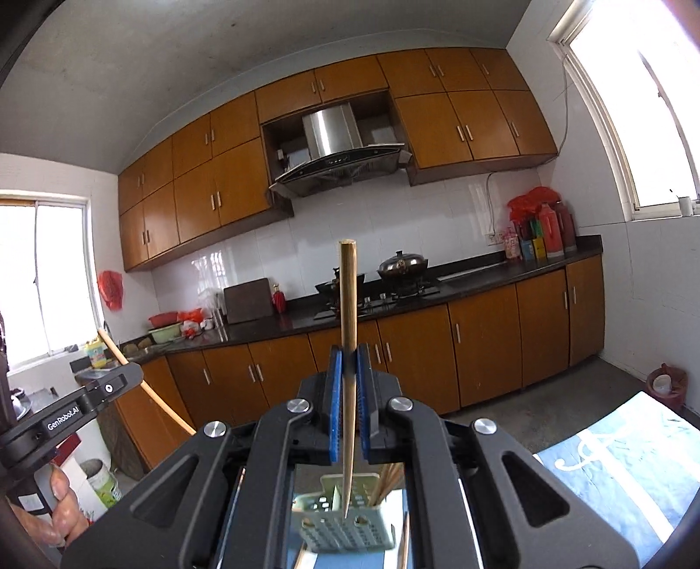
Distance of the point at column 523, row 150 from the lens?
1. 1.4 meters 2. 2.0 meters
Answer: 1
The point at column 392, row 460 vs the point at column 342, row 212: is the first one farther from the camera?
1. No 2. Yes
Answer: 1
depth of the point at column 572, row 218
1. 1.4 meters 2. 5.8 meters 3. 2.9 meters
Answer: 1
